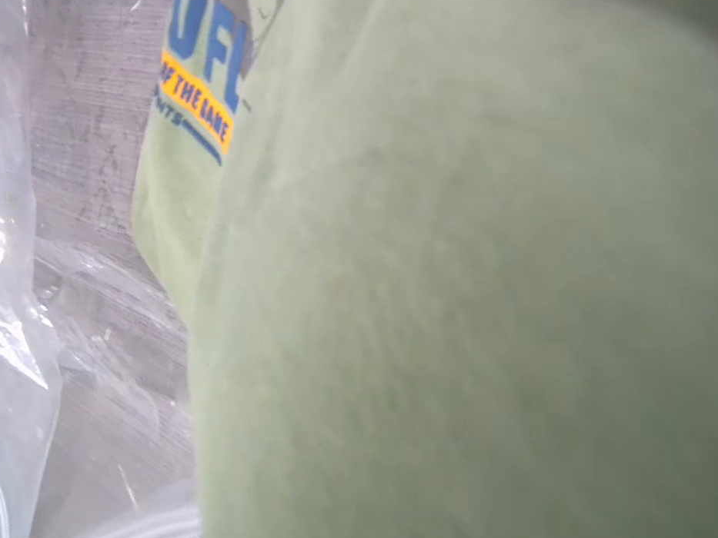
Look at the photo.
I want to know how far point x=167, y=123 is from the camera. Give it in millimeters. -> 177 mm
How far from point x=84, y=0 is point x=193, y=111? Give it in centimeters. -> 14.2 cm
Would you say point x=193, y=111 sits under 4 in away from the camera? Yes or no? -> no
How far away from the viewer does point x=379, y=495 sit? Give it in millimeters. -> 76 mm
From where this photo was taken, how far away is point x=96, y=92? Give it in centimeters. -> 25.8 cm
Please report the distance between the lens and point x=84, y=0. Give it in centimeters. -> 24.7 cm
